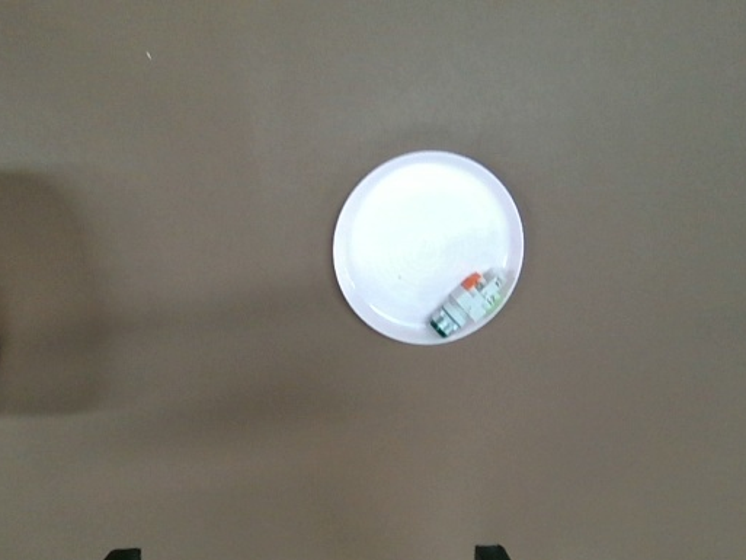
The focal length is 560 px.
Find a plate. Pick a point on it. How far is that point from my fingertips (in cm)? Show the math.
Where the fingertips would meet: pixel (309, 556), depth ≈ 16.4 cm
Plate: pixel (428, 221), depth ≈ 56.1 cm
Ahead = object depth - fingertip depth = 56.1 - 16.4 = 39.7 cm
Right of the fingertips ≈ 9.2 cm
Down from the fingertips ≈ -18.9 cm
Straight-line distance = √(ahead² + right² + down²) = √(39.7² + 9.2² + (-18.9)²) = 44.9 cm
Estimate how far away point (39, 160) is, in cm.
55.0
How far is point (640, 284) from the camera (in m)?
0.576
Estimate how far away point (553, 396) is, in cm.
60.9
